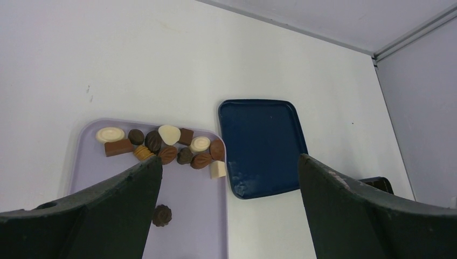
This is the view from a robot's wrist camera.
Which direction should the gripper move sideways to give the lid a wide berth? Answer: Left.
Down or up in the picture: which way must the tray at pixel (199, 216) go to end up at the lid? Answer: Up.
Quick one: is the gripper right or left of the tray at pixel (199, 216) in the frame? Answer: Right.
Would the fingertips go beyond being level with the tray at pixel (199, 216) if the gripper moved 4 inches the way it points? Yes or no? Answer: Yes.
